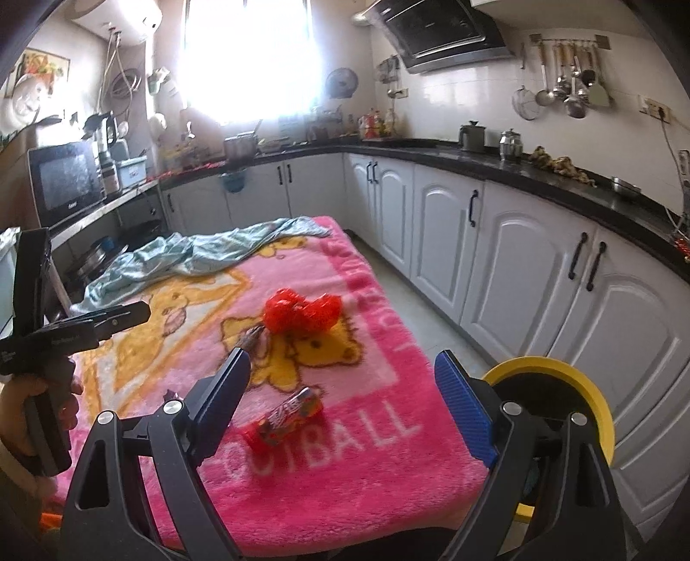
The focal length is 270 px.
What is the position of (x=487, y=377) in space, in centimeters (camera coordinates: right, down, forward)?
(21.5, 14.0, 33.4)

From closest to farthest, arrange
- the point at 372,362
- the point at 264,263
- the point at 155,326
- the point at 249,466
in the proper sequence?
the point at 249,466
the point at 372,362
the point at 155,326
the point at 264,263

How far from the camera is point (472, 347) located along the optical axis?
0.99 metres

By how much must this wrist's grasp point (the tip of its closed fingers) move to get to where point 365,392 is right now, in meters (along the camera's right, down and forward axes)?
(0.026, 0.089, 0.159)

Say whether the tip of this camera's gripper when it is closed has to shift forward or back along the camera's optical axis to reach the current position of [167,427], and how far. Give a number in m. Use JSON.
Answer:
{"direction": "back", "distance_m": 0.070}

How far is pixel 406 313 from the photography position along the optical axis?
49.65 inches

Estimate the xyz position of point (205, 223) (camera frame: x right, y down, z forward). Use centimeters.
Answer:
(-91.1, -40.2, 156.7)

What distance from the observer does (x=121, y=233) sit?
1.27 m

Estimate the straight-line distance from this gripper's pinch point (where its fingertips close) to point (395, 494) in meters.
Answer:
0.17

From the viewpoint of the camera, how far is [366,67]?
1.80 metres

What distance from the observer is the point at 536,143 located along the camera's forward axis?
0.85 metres

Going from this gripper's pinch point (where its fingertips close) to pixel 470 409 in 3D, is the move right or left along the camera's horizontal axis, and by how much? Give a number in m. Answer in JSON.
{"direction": "right", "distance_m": 0.044}

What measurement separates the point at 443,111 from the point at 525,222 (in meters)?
1.21

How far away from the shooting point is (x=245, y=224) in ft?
5.49

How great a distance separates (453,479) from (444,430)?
0.06 m

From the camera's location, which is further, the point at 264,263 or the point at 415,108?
the point at 415,108

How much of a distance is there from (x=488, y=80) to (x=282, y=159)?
1.36 metres

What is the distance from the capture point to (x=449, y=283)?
1017mm

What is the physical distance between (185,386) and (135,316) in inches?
7.02

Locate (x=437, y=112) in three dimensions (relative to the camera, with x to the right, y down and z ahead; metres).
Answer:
(0.627, -1.137, 1.410)

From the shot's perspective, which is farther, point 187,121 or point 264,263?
point 187,121

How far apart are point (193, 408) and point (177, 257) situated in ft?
2.11

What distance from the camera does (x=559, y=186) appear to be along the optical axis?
0.45 m

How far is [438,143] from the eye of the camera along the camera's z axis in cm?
136.3

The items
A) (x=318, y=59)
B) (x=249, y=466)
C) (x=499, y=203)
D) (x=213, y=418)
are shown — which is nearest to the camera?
(x=213, y=418)

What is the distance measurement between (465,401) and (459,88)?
5.672 feet

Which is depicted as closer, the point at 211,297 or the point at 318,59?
the point at 211,297
